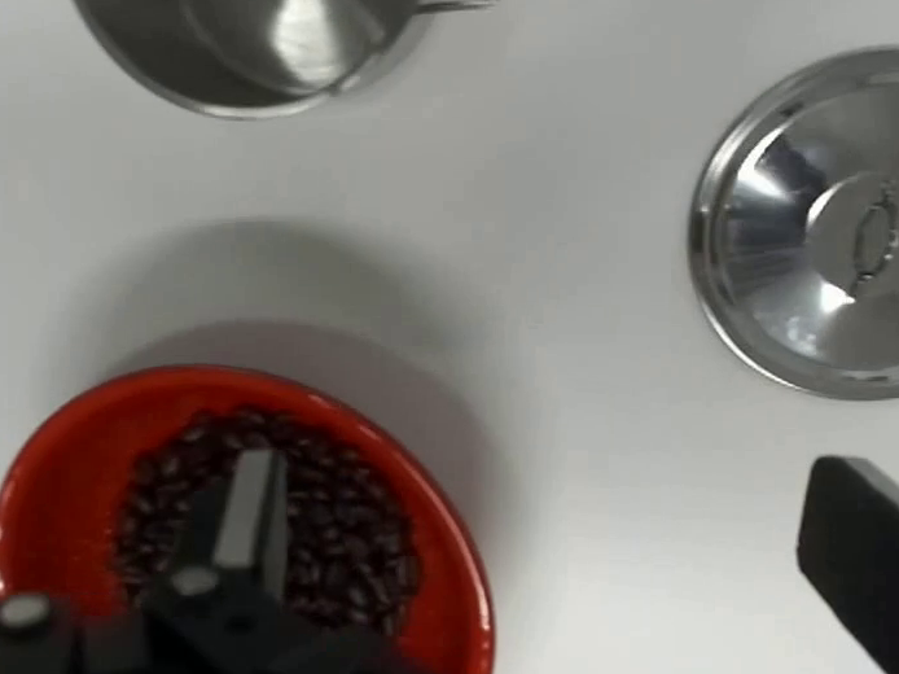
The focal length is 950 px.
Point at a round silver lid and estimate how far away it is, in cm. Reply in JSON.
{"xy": [881, 226], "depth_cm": 28.0}
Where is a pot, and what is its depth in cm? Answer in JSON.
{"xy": [248, 5], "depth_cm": 29.3}
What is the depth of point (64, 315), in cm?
34.2
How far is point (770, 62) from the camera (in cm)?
27.4
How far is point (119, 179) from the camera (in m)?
0.322
